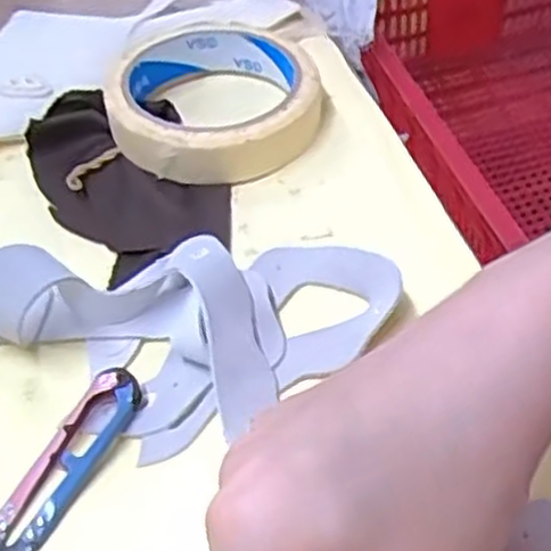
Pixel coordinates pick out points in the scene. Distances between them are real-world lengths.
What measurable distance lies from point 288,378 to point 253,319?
0.027 meters

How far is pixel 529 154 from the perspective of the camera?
100.0cm

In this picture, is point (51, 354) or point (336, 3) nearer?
point (51, 354)

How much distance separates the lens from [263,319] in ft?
1.057

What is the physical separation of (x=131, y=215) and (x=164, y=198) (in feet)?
0.057

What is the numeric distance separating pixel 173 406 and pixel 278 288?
0.068 meters

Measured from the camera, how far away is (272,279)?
0.343 m

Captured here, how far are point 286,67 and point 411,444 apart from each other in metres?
0.278

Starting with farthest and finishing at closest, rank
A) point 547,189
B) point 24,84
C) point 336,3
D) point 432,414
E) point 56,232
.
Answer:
1. point 547,189
2. point 336,3
3. point 24,84
4. point 56,232
5. point 432,414

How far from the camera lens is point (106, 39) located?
489 mm

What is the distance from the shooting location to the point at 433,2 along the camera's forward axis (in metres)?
1.078

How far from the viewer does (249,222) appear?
373 mm

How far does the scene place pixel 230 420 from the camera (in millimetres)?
296

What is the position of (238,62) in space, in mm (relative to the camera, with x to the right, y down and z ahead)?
(-17, -106, 448)

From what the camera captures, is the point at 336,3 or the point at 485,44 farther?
the point at 485,44

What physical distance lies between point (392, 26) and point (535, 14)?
203mm

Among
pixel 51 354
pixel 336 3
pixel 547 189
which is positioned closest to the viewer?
pixel 51 354

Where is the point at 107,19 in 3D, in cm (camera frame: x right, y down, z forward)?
(-8.9, -13.5, 48.7)

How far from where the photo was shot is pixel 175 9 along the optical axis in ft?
1.602

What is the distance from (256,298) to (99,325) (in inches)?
2.41

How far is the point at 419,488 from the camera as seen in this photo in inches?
7.39

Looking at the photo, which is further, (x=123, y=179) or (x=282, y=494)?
(x=123, y=179)

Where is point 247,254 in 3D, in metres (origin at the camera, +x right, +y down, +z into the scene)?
(-0.011, -0.008, 0.362)
